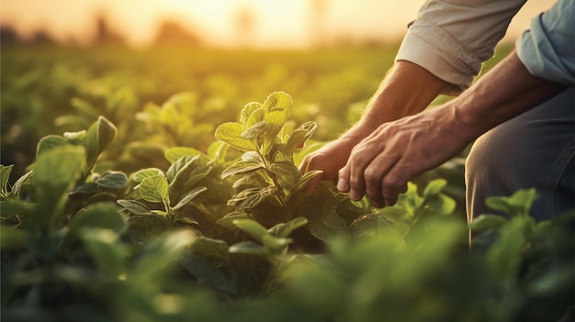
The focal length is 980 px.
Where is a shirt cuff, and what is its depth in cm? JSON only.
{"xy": [439, 55], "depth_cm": 155.5}
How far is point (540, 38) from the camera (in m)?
1.267
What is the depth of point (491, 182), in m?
1.472
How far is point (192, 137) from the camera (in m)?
1.850
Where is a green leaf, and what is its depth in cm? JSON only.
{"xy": [56, 179], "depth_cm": 102.3}
